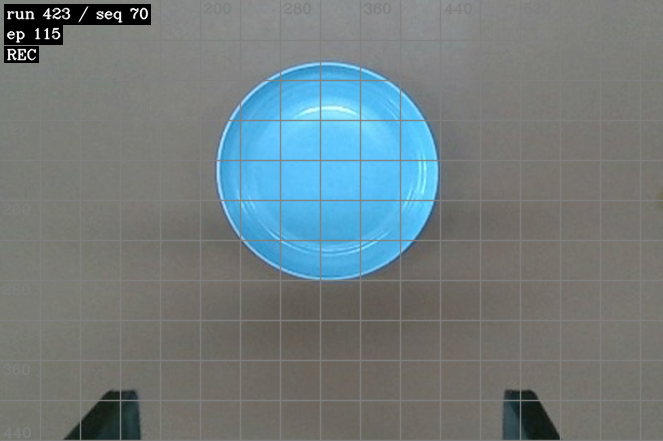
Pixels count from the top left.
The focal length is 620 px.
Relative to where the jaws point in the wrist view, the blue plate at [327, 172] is 2.5 cm up.
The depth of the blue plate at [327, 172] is 57.3 cm.
